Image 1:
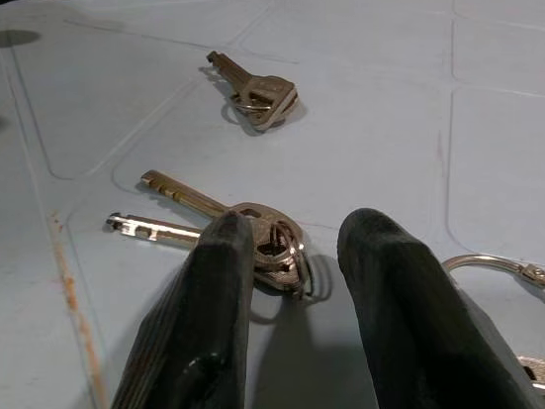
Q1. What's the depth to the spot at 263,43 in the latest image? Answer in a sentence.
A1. It's roughly 204mm from the lens.

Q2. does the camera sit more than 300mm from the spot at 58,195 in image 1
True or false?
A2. False

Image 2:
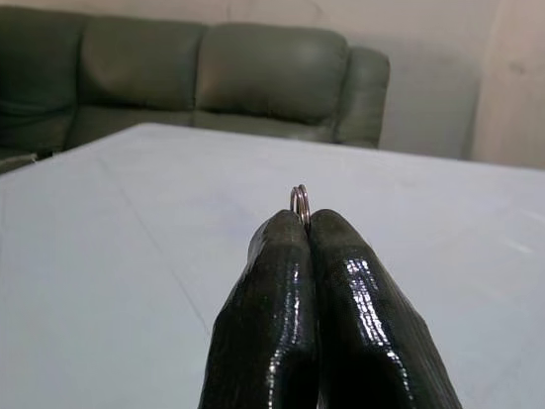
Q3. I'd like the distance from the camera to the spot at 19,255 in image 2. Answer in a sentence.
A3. The camera is 292mm from the spot at 19,255 in image 2.

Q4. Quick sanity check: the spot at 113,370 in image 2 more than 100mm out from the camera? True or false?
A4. True

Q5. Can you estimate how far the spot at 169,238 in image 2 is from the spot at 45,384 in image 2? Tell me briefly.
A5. About 161mm.

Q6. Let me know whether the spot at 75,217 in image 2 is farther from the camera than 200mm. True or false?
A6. True

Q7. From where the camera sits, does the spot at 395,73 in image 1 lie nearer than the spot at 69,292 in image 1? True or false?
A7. False

